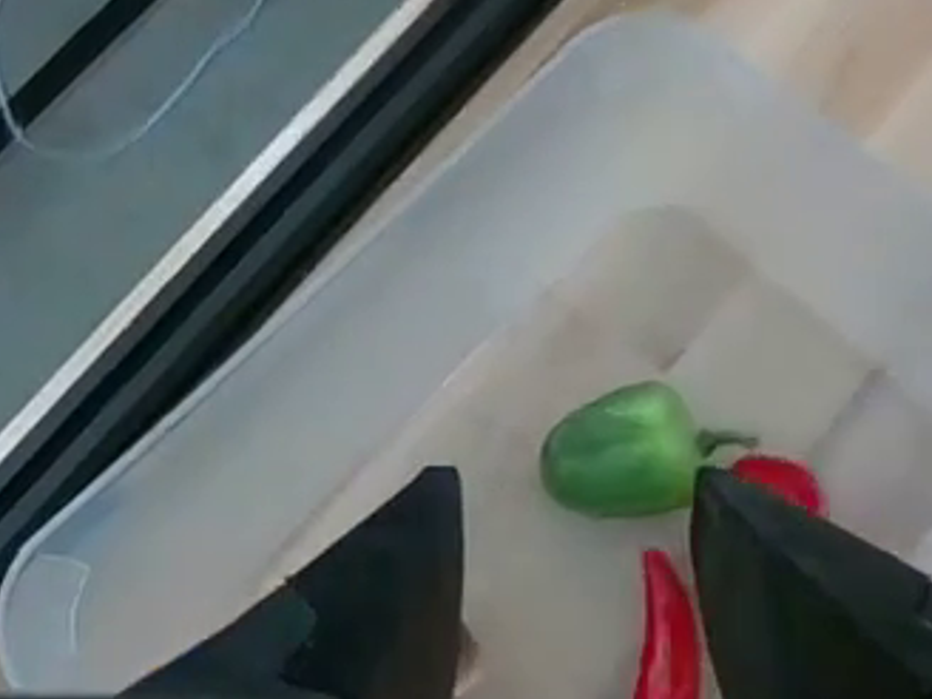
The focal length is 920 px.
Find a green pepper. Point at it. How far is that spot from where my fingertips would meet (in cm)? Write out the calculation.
Where the fingertips would meet: at (582, 504), depth ≈ 11.0 cm
Green pepper: at (618, 450), depth ≈ 20.0 cm
Forward = object depth − fingertip depth = 20.0 − 11.0 = 9.0 cm
Right of the fingertips ≈ 1.6 cm
Down from the fingertips ≈ 0.4 cm
Straight-line distance = √(forward² + right² + down²) = √(9.0² + 1.6² + 0.4²) = 9.1 cm
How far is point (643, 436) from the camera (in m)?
0.20
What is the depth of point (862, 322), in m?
0.23
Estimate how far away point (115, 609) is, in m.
0.21
